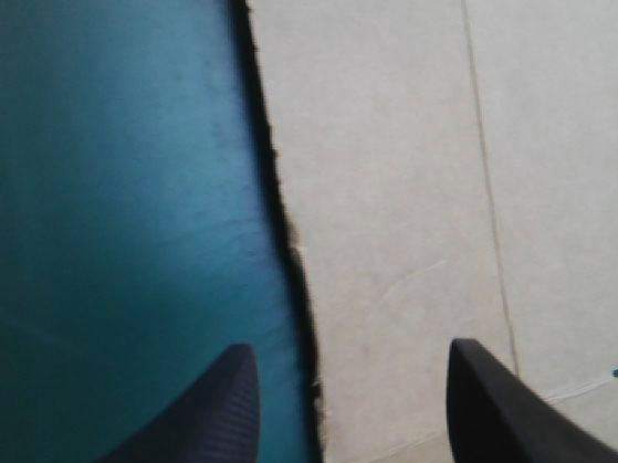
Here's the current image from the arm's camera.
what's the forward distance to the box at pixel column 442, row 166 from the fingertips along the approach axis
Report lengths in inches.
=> roughly 5.3in
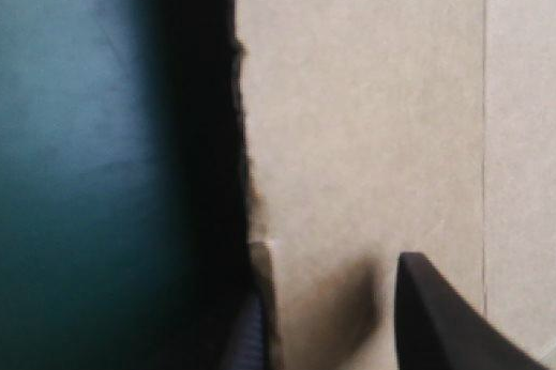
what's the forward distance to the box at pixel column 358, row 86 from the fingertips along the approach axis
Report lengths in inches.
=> roughly 0.8in
